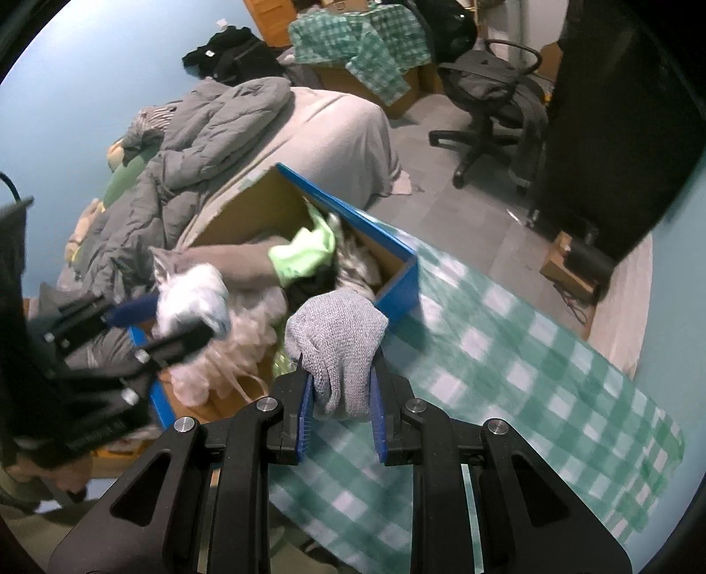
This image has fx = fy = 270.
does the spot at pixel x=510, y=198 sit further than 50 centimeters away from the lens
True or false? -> true
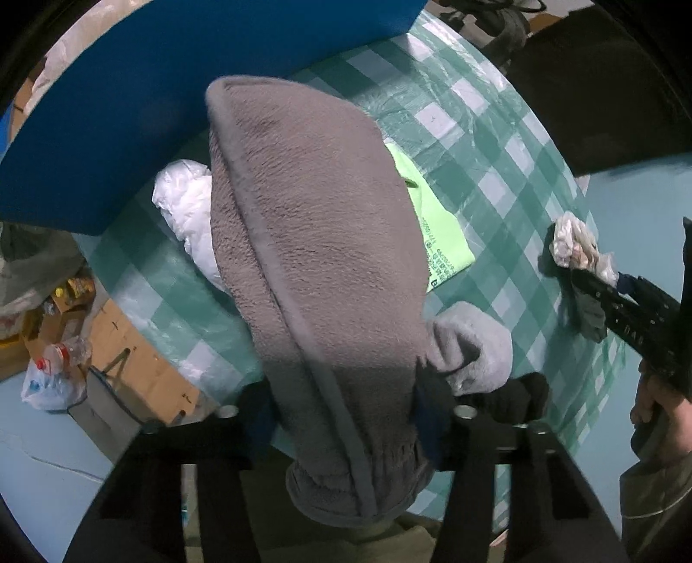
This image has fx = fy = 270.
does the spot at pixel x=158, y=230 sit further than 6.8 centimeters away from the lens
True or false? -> true
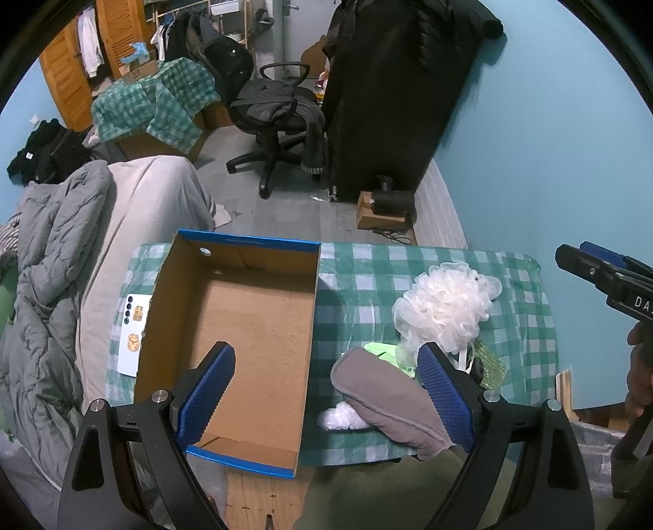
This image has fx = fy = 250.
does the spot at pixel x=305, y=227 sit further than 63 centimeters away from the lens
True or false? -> true
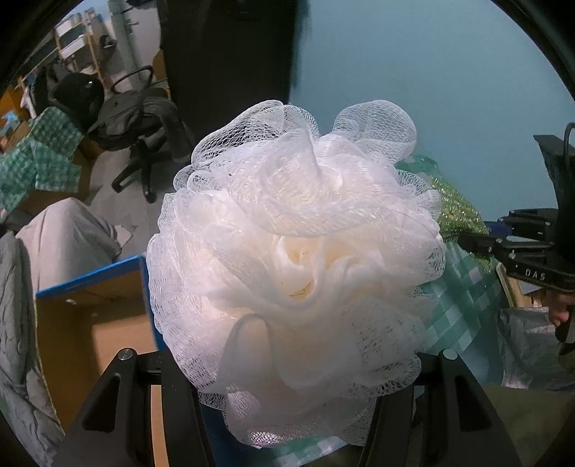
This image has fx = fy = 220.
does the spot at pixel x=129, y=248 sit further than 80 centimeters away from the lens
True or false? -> true
